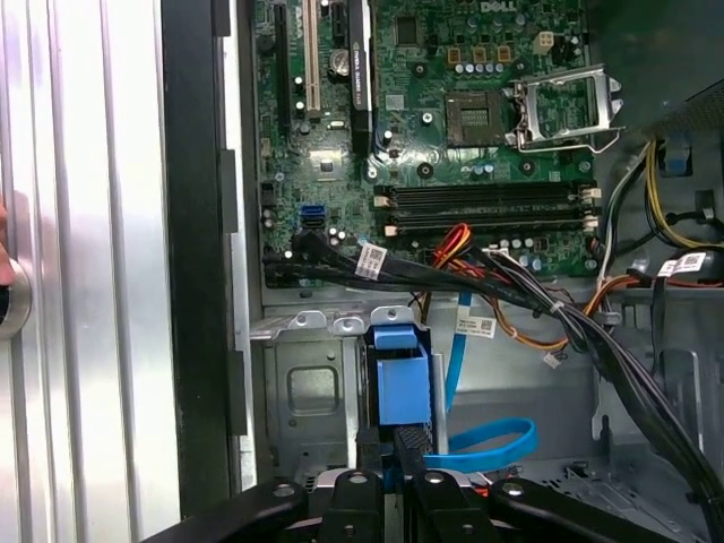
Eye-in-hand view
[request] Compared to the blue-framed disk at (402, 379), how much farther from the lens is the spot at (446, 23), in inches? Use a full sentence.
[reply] Seen from the camera, the spot at (446, 23) lies further off than the blue-framed disk at (402, 379) by about 5.8in.
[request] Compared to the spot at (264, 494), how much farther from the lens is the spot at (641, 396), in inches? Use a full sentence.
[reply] Seen from the camera, the spot at (641, 396) lies further off than the spot at (264, 494) by about 4.7in.
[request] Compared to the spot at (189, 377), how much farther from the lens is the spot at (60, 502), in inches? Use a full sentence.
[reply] Seen from the camera, the spot at (60, 502) lies further off than the spot at (189, 377) by about 6.6in.
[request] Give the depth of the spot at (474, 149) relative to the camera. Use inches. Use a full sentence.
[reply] In this image, the depth of the spot at (474, 149) is roughly 12.8in.
